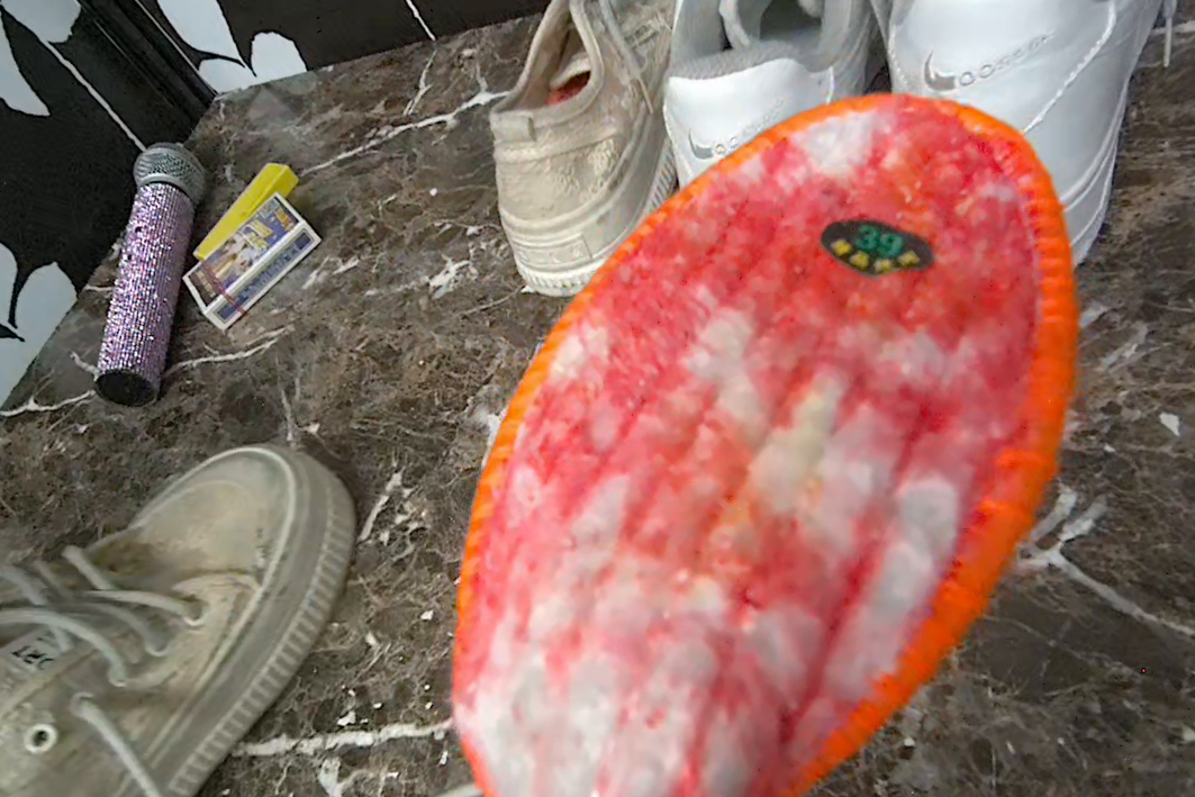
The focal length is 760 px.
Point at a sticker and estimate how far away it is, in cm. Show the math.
Pixel: (875, 248)
Endpoints: (821, 235), (930, 262)
Size in pixels = √((930 - 821)² + (262 - 235)²) = 112 px
Actual size ≈ 1.7 cm
Depth = focal length × actual size / size in pixels = 760 × 1.7 / 112 = 11.5 cm
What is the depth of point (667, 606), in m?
0.086
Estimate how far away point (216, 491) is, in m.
0.354
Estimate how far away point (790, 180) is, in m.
0.129
